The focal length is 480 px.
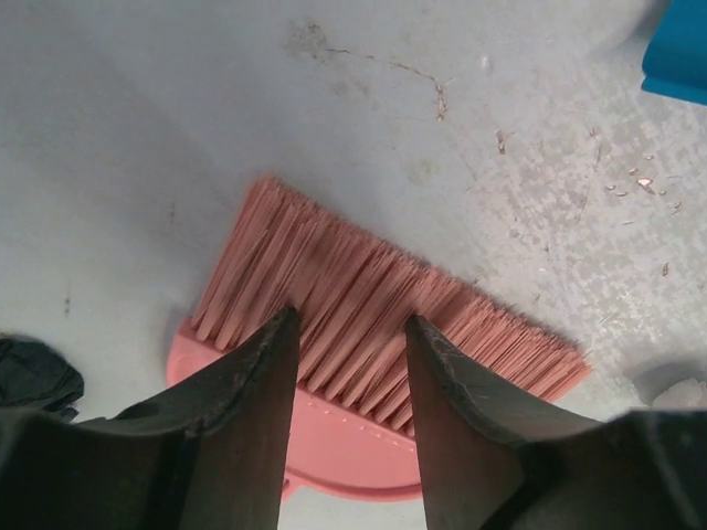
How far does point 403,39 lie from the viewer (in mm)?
107

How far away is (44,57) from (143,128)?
0.089 feet

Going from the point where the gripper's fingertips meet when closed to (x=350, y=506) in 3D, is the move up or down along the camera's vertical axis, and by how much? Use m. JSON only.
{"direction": "down", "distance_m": 0.094}

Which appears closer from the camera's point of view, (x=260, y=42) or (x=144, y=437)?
(x=144, y=437)

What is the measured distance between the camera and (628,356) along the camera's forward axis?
6.01 inches

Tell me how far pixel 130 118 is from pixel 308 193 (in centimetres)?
5.0

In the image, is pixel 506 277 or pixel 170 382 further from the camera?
pixel 170 382

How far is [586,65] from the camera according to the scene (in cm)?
10.6

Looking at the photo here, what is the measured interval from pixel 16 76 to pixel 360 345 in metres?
0.12

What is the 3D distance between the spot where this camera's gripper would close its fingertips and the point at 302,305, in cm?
1.6

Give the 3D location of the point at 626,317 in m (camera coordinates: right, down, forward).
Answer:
(0.084, 0.016, 0.144)

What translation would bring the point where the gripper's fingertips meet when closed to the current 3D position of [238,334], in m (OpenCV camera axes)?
(-0.037, 0.005, 0.009)

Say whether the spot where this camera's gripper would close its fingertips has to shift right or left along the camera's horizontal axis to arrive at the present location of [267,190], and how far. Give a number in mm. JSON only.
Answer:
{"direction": "left", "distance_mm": 22}

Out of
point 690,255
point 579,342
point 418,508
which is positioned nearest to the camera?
point 690,255

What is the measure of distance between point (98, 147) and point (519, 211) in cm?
11.6

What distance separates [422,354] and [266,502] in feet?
0.15

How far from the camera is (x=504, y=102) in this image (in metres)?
0.11

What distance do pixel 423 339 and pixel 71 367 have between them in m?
0.14

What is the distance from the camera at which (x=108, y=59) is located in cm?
11.5

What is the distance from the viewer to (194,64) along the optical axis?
11.4cm

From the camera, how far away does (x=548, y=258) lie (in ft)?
0.44

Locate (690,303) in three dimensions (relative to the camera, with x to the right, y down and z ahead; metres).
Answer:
(0.100, 0.011, 0.139)

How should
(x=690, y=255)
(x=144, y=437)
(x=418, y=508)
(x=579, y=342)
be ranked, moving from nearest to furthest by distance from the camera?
(x=144, y=437)
(x=690, y=255)
(x=579, y=342)
(x=418, y=508)

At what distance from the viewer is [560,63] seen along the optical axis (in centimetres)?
10.7

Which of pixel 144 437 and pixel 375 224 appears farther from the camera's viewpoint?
pixel 375 224

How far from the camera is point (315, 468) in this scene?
0.20 m

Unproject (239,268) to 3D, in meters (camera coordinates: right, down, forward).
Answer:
(-0.035, 0.001, 0.145)
